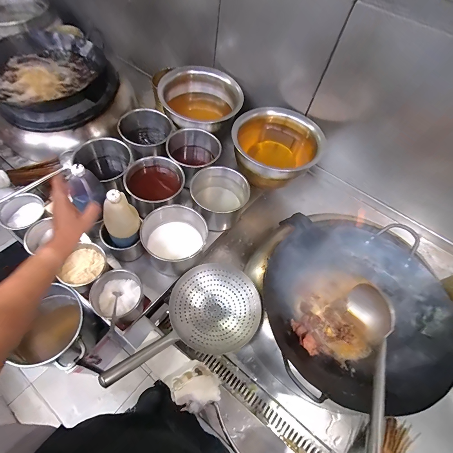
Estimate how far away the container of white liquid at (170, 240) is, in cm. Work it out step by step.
Edge pixels: (175, 204), (175, 277)
Physical size ≈ 20.4 cm
Size in pixels = 277 - 204 = 73 px
Focal length ≈ 260 px
Depth = focal length · physical size / size in pixels = 260 · 20.4 / 73 = 72.7 cm
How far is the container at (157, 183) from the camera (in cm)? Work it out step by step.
Edge pixels: (127, 195), (183, 170)
Physical size ≈ 18.9 cm
Size in pixels = √((183 - 127)² + (195 - 170)²) = 61 px
Depth = focal length · physical size / size in pixels = 260 · 18.9 / 61 = 80.6 cm
